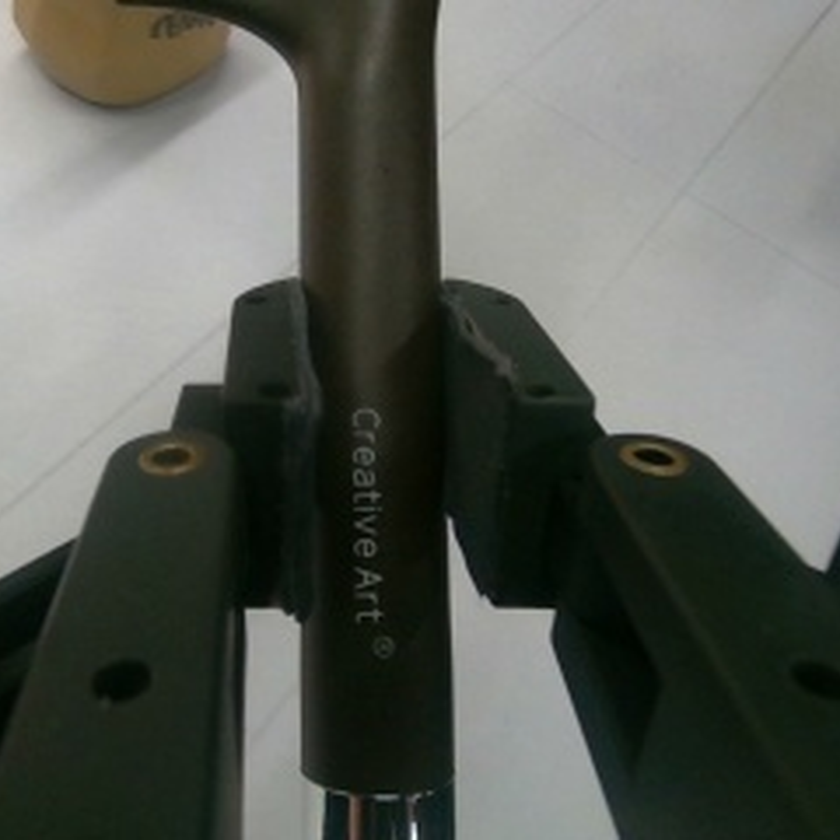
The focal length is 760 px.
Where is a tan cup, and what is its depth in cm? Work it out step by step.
Location: (117, 54)
Opposite edges: (33, 52), (222, 52)
Span in the image = 222 - 33 = 189 px
True span ~ 7.1 cm
Distance = focal length * true span / span in the image = 760 * 7.1 / 189 = 28.6 cm
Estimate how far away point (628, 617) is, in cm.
7.3
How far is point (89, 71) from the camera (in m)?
0.278
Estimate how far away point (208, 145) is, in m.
0.294
